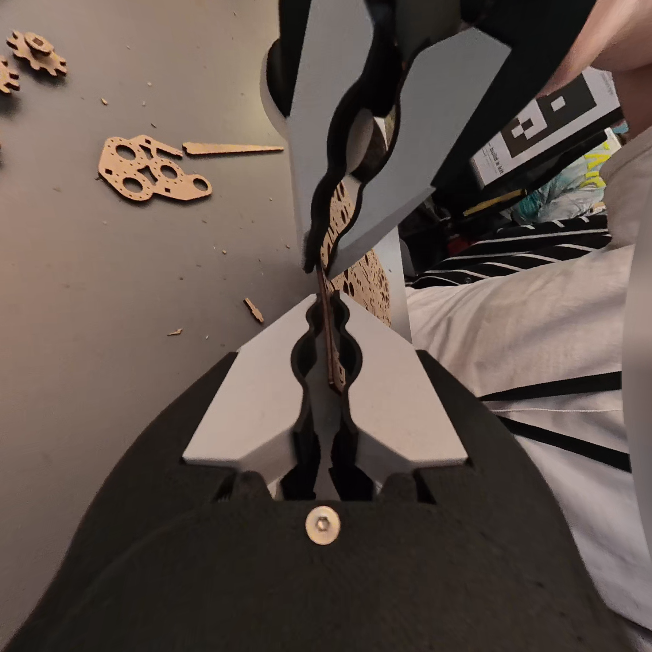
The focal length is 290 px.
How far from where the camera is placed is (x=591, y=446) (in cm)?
25.6

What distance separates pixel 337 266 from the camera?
140 mm

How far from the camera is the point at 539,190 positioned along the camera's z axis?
4.630 ft

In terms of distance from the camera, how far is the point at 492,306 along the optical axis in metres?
0.348

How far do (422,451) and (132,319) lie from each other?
0.156 m

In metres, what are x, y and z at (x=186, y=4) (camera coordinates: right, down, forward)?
(-0.119, -0.276, 0.249)

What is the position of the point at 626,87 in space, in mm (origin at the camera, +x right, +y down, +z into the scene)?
(296, -235, 277)

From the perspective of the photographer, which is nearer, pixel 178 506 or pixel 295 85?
pixel 178 506

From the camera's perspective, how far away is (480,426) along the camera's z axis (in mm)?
71

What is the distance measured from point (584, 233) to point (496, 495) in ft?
2.420

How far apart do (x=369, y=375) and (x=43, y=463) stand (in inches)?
5.39

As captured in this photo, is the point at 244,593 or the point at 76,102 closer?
the point at 244,593

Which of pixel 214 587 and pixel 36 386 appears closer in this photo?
pixel 214 587

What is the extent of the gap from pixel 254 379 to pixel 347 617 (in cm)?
5.6

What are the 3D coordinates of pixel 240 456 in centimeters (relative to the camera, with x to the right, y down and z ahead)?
(-1.9, 2.8, 6.6)

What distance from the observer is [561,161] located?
128.4 centimetres

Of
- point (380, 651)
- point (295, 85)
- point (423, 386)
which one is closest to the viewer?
point (380, 651)

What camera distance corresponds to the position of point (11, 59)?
153 mm

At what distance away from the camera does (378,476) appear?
0.072m

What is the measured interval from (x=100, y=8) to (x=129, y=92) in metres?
0.062

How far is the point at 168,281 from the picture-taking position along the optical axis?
0.573ft

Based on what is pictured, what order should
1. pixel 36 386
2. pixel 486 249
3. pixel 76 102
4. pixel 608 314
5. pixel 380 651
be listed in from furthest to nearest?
pixel 486 249
pixel 608 314
pixel 76 102
pixel 36 386
pixel 380 651

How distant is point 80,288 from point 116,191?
0.063 metres
